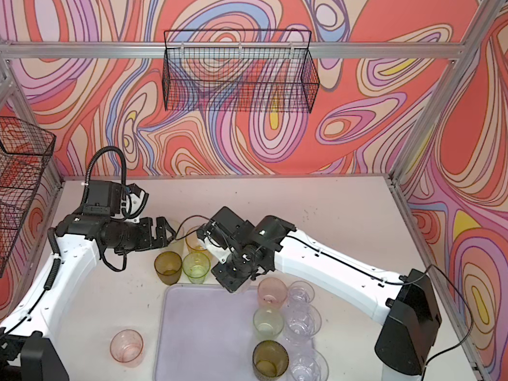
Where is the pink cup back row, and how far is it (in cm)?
(272, 291), 92.3 cm
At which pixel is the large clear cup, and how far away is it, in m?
(309, 370), 0.823 m
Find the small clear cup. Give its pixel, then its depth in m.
(303, 292), 0.908 m
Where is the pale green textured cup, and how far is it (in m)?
(268, 323), 0.895 m
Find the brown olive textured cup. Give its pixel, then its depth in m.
(269, 359), 0.834 m
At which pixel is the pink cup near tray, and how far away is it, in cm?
(127, 346), 86.2 cm
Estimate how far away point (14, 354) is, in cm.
46.0
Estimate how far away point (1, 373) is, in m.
0.453
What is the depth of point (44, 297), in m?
0.470
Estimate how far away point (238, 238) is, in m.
0.630
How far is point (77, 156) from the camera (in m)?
1.202
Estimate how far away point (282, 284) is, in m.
0.890
